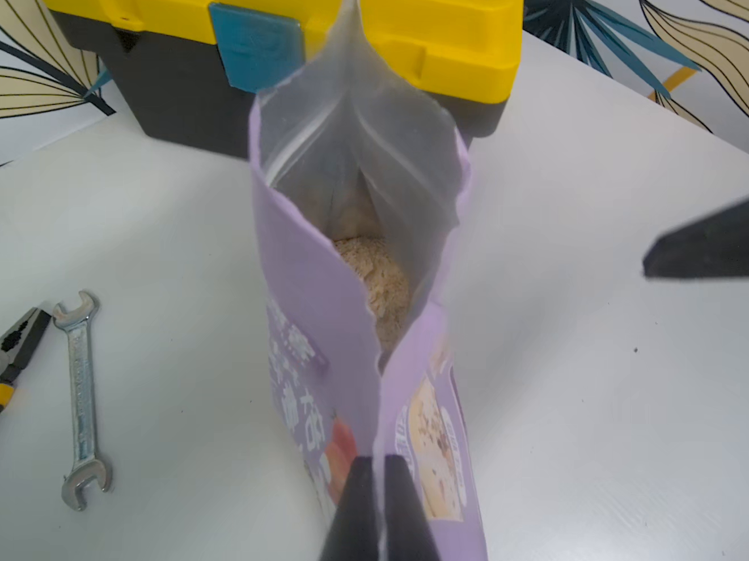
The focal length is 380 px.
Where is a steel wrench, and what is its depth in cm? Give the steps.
Pixel: (84, 398)
Edge pixels: (78, 307), (86, 485)
Size in pixels = sqrt((86 - 78)**2 + (485 - 307)**2) = 178 px
Physical size ~ 12.4 cm
Distance = focal length * physical size / size in pixels = 380 * 12.4 / 178 = 26.5 cm
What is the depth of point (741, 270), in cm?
11.0
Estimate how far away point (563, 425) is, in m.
0.286
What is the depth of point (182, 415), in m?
0.272
